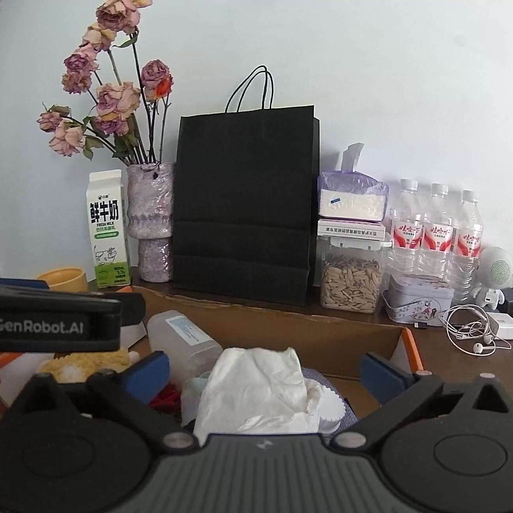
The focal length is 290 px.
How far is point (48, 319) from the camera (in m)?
0.091
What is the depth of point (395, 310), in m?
0.422
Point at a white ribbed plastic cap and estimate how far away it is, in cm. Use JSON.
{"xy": [467, 195], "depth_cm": 42.8}
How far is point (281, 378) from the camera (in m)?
0.189
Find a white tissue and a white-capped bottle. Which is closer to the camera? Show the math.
White tissue: at (257, 390), depth ≈ 17.8 cm
White-capped bottle: at (437, 237), depth ≈ 44.9 cm
Compare the depths: 17.8 < 44.9
Answer: white tissue
